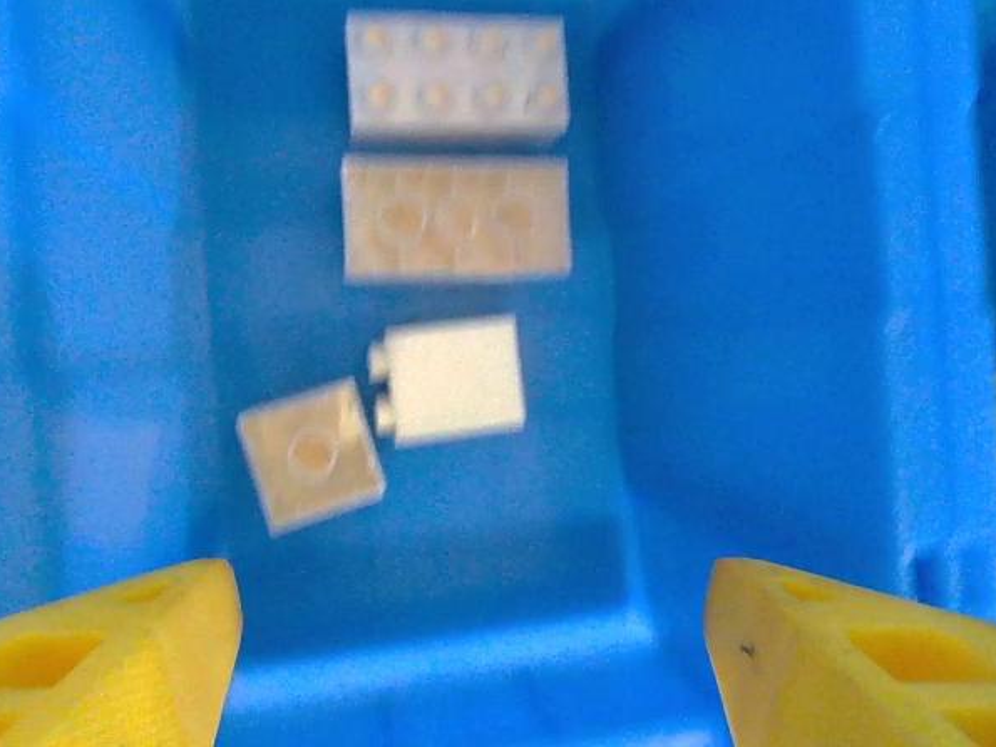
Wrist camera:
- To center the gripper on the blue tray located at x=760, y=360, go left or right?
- Right.
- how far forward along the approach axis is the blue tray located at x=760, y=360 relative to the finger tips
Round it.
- 2 inches.
